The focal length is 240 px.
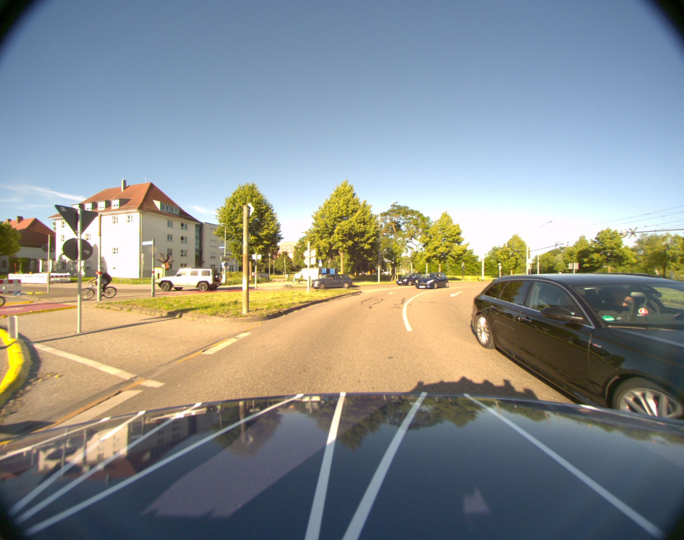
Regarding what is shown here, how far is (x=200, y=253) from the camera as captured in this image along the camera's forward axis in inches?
2073

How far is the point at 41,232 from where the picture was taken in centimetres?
5837

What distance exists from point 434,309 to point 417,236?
33.2m

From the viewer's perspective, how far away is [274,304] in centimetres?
1106

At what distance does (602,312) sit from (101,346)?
32.4 feet

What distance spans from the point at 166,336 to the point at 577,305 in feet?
28.9

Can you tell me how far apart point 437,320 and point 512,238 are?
5546 cm

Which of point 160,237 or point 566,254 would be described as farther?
point 566,254

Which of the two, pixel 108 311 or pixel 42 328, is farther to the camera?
pixel 108 311

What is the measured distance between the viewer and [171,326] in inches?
293

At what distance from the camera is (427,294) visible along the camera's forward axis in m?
18.3

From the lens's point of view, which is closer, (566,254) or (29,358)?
(29,358)

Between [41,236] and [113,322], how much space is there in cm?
8246

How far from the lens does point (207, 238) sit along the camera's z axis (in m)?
54.0

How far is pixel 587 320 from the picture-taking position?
3259 mm

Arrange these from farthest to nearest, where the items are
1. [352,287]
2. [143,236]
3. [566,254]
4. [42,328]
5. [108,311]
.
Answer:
[566,254]
[143,236]
[352,287]
[108,311]
[42,328]

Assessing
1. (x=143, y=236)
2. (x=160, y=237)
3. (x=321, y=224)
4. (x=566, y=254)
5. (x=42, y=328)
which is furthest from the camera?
(x=566, y=254)

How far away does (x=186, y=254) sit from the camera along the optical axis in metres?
48.6

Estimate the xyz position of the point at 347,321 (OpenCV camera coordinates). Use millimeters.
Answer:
(148, 1747, 8637)

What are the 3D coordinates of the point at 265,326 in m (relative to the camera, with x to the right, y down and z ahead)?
(-2.43, 1.68, 7.48)

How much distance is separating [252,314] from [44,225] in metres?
88.3

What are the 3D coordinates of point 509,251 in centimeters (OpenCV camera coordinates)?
(3512, -435, 5061)

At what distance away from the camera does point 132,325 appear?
25.1ft
